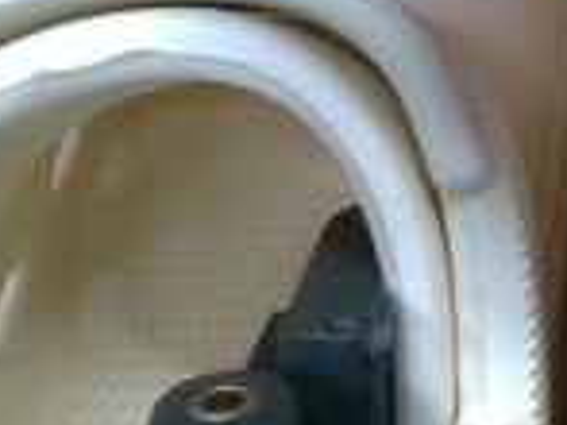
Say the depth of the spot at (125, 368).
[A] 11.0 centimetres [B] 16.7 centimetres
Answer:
[B]
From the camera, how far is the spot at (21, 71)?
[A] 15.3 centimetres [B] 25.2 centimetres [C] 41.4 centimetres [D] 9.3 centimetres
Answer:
[D]
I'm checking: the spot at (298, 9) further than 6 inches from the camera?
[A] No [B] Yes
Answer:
[A]
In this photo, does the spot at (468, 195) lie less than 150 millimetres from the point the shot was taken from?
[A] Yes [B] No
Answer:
[A]
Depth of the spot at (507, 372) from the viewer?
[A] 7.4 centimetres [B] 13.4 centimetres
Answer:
[A]
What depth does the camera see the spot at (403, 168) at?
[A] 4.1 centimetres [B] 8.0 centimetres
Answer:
[B]
